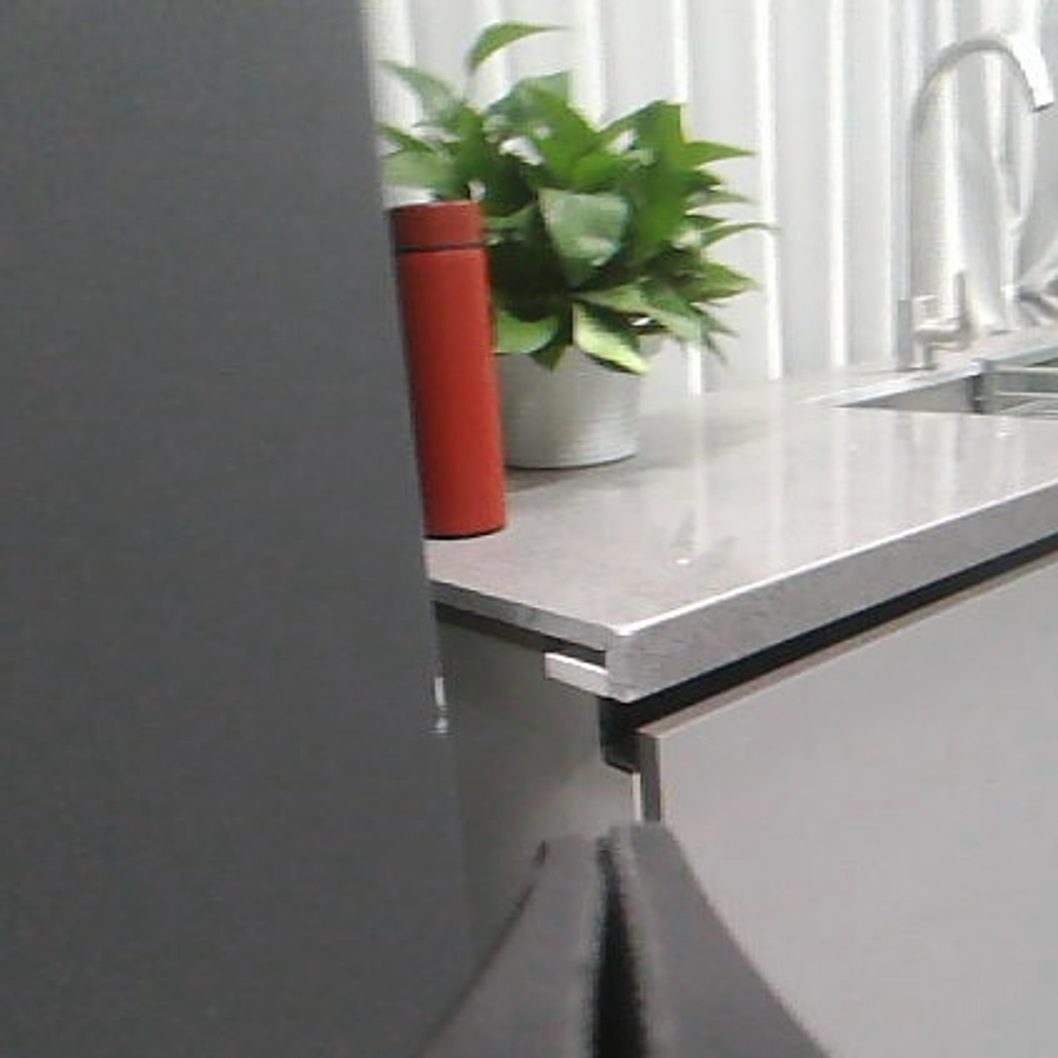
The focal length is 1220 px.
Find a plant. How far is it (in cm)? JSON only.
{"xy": [604, 226], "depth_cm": 99.7}
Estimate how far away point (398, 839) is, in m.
0.582
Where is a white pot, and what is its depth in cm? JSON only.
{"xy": [569, 413], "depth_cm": 111.7}
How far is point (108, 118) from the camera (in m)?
0.443
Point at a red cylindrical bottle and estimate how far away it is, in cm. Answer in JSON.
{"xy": [441, 261], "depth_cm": 82.8}
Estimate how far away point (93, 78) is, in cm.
43.8
